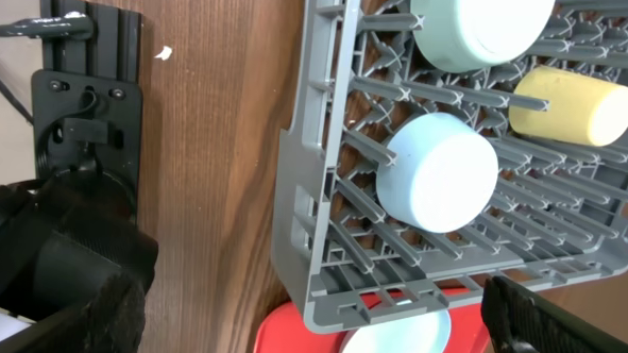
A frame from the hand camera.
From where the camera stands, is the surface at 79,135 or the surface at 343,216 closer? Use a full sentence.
In the depth comparison of the surface at 79,135 and the surface at 343,216, the closer one is the surface at 79,135.
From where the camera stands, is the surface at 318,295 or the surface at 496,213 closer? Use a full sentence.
In the depth comparison of the surface at 318,295 and the surface at 496,213, the closer one is the surface at 318,295.
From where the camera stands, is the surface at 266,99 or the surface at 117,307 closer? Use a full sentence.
In the depth comparison of the surface at 266,99 and the surface at 117,307, the closer one is the surface at 117,307.
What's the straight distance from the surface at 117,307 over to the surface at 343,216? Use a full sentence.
Measured in 3D, the distance from the surface at 117,307 to the surface at 343,216 is 30.4 cm.
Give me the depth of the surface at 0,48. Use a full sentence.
The camera's distance to the surface at 0,48 comes out to 24.3 cm.
